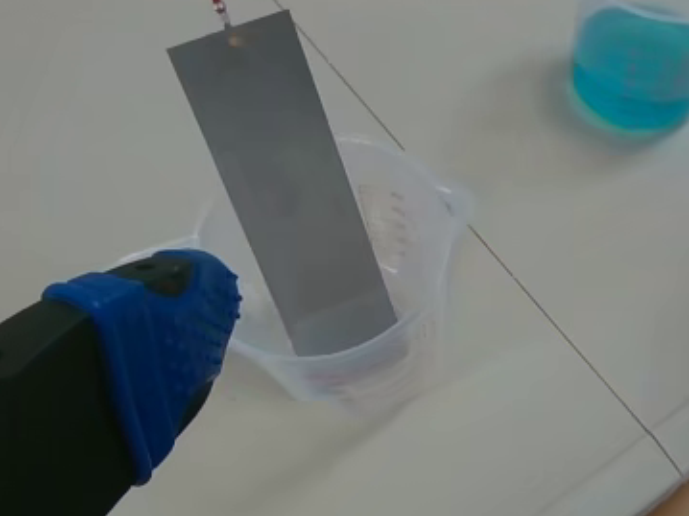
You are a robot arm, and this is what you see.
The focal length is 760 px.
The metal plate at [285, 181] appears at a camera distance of 0.291 m.
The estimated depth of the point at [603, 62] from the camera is 0.371 m.
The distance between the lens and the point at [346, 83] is 0.432 m.
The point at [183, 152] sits 0.412 m from the camera.
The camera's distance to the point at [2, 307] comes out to 0.367 m.
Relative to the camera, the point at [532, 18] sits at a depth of 0.449 m.
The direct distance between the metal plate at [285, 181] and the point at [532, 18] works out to 0.240 m.
